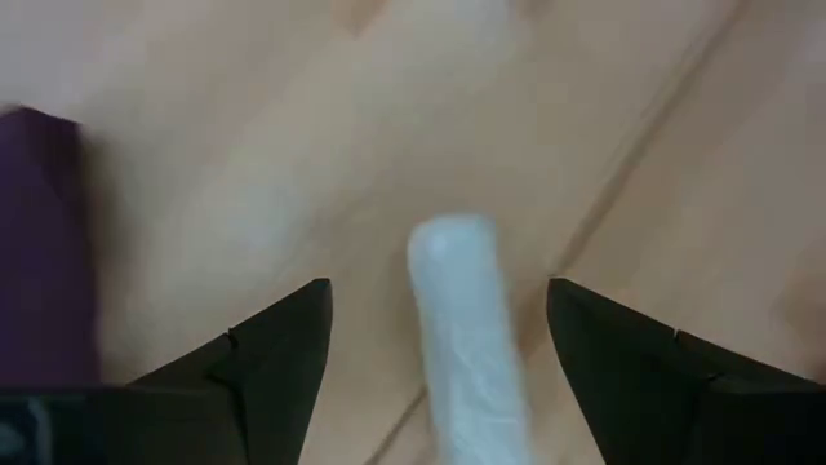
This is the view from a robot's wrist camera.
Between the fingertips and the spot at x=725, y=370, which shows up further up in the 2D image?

The fingertips.

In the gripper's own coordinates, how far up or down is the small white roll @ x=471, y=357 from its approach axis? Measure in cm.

Down 3 cm.

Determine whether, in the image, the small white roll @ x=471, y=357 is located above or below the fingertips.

Below.

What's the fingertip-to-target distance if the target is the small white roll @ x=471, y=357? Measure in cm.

3 cm.

